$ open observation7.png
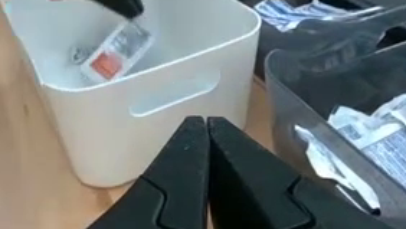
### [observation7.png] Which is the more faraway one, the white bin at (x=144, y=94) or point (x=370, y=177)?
The white bin at (x=144, y=94)

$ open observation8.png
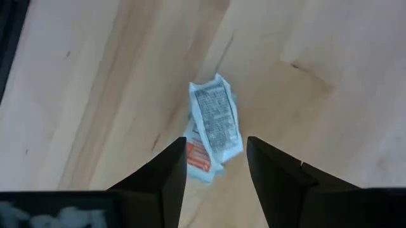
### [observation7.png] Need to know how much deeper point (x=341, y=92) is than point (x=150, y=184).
233 millimetres

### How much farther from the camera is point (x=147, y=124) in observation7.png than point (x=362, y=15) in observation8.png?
139 millimetres

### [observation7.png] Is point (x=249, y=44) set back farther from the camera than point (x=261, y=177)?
Yes

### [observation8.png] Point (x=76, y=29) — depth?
150 millimetres

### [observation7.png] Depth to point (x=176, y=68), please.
250 millimetres

